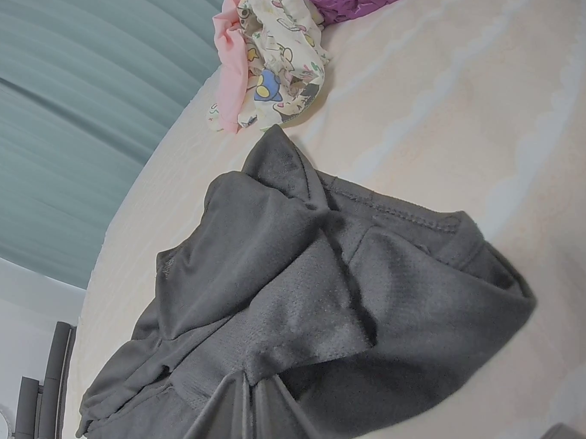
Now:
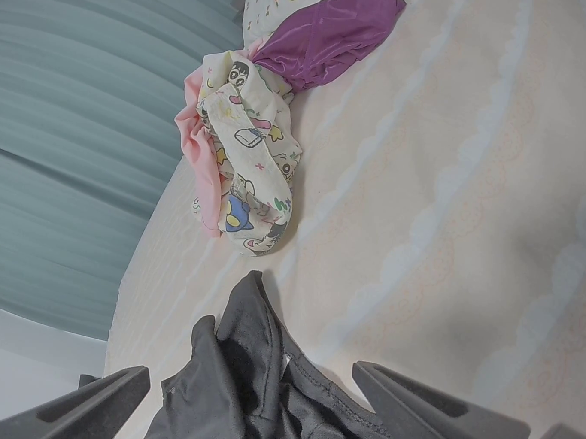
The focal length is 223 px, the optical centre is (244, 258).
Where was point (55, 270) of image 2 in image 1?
[42, 211]
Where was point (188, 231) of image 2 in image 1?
[197, 147]
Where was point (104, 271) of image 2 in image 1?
[93, 216]
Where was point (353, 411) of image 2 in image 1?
[401, 212]
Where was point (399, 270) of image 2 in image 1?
[428, 103]
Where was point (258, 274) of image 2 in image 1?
[285, 132]
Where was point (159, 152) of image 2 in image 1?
[165, 96]
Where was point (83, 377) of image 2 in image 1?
[59, 325]
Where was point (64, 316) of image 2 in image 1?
[47, 260]
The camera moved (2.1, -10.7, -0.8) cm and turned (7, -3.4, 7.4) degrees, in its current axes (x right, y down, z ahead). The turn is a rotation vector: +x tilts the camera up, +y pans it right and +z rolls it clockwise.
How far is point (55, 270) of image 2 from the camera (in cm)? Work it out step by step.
Match in image 1: (42, 211)
Lens distortion: too large to triangulate
Estimated depth ~ 162.6 cm
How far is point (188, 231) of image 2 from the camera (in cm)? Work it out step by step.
Match in image 1: (197, 147)
Lens distortion: too large to triangulate
Estimated depth ~ 46.4 cm
